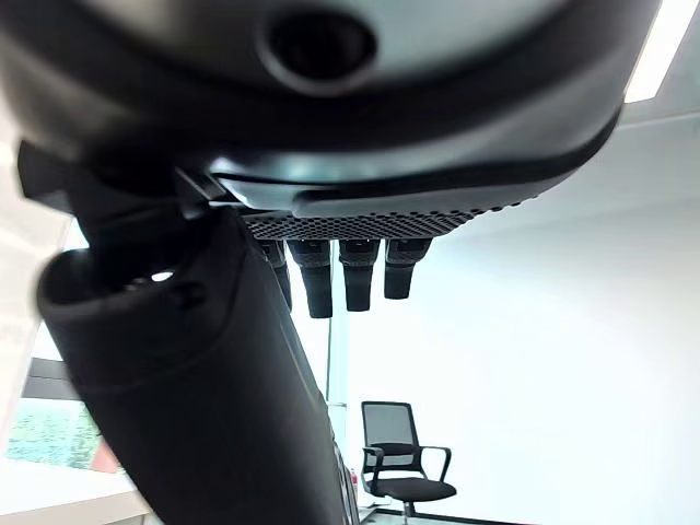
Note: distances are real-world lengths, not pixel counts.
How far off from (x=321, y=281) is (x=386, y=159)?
0.105 metres

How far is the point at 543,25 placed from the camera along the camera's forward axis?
4.0 cm

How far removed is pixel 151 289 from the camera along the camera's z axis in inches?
1.89

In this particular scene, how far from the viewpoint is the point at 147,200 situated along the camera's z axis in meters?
0.051

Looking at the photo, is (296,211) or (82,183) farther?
(296,211)

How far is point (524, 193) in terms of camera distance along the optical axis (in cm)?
6.4

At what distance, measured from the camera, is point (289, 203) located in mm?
66

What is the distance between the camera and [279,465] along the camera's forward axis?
6.1cm

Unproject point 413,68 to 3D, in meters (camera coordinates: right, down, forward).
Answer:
(0.008, -0.027, 0.043)

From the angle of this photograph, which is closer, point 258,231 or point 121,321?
point 121,321

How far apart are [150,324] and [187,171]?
2.4cm

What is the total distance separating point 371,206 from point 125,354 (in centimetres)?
5.2

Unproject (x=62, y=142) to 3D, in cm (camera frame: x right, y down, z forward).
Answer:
(-4.0, -1.9, 4.6)

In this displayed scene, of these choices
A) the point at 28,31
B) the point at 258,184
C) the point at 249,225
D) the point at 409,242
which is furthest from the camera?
the point at 409,242

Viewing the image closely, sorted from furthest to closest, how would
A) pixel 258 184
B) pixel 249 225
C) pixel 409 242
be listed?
pixel 409 242, pixel 249 225, pixel 258 184

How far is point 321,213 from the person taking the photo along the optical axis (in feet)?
0.240

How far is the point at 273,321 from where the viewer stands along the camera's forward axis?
61 millimetres

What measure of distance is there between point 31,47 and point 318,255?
107 mm

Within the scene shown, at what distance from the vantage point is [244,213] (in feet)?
0.257

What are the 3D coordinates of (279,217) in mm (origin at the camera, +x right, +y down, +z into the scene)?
(-18, -15, 85)

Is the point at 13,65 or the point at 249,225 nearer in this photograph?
the point at 13,65

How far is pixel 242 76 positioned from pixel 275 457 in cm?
6.1

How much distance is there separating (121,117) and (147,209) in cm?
1.3
